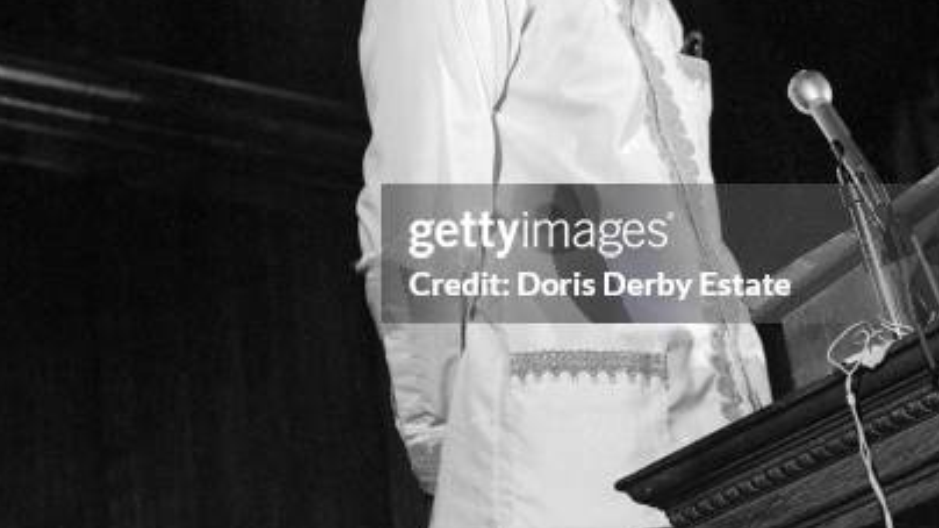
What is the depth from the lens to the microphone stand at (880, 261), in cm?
340.1
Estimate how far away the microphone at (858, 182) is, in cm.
340.4
